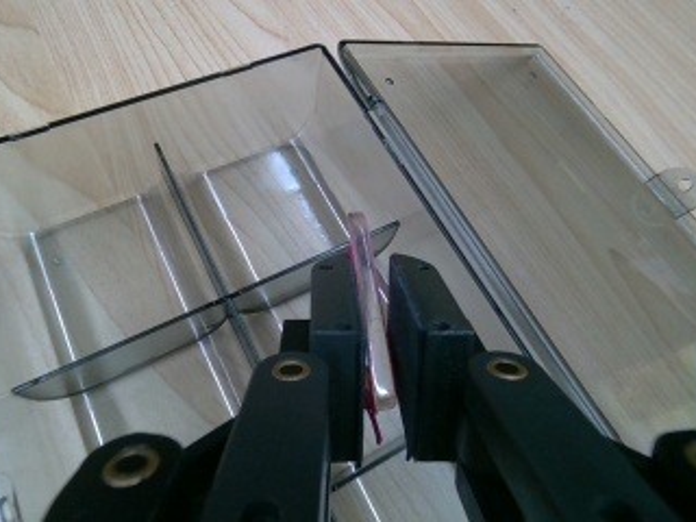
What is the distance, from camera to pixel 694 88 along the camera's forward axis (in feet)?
0.802

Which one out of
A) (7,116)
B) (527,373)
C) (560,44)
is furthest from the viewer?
(560,44)

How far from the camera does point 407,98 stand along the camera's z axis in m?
0.212

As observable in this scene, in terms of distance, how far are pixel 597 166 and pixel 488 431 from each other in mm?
188

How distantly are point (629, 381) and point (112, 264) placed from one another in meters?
0.189

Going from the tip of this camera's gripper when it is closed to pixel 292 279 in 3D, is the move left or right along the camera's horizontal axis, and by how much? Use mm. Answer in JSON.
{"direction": "left", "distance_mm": 22}

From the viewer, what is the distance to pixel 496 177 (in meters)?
0.202

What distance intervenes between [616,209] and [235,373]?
170mm

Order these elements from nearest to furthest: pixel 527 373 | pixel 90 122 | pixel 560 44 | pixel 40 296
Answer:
pixel 527 373, pixel 90 122, pixel 40 296, pixel 560 44

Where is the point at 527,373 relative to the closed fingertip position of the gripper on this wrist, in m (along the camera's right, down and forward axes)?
(0.021, 0.009, -0.045)

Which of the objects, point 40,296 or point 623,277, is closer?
point 40,296

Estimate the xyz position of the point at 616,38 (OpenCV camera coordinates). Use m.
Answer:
(0.141, -0.117, 0.252)

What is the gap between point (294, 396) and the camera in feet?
0.206

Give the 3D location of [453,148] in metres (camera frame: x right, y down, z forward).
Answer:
(0.045, -0.048, 0.205)

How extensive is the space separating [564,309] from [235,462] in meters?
0.160

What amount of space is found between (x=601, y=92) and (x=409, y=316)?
211 millimetres

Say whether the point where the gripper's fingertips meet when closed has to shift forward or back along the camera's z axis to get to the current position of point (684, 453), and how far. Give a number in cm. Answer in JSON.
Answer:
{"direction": "back", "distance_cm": 5.7}

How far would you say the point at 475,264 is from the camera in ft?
0.431

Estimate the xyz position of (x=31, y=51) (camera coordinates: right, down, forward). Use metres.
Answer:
(-0.135, -0.089, 0.195)

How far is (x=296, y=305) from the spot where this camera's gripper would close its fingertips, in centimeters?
5.6

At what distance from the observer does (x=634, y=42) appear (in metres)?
0.253

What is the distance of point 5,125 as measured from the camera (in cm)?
17.8

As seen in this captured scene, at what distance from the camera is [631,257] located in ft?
0.643

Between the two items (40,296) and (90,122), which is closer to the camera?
(90,122)

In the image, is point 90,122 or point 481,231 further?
point 481,231

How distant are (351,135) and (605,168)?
122 millimetres

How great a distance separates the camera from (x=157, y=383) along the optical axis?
148 mm
